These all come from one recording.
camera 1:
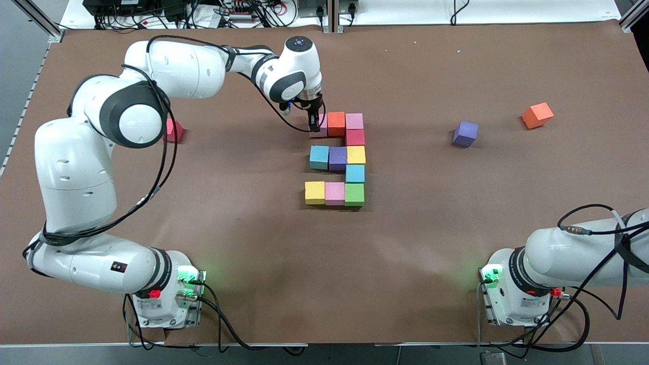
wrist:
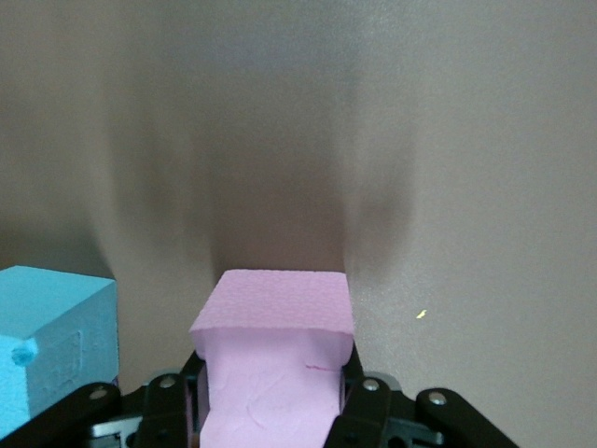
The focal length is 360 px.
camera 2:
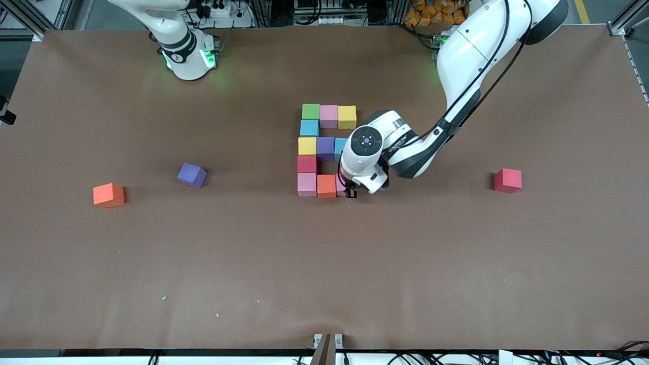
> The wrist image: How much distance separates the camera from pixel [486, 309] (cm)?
about 17.9 cm
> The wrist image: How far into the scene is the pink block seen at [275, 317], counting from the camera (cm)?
about 13.1 cm
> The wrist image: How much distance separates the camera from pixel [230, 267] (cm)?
about 18.5 cm
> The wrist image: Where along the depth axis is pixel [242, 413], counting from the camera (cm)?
about 13.1 cm
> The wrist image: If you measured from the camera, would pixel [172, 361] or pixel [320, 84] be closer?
pixel [320, 84]
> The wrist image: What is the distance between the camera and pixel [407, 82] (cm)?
about 16.0 cm
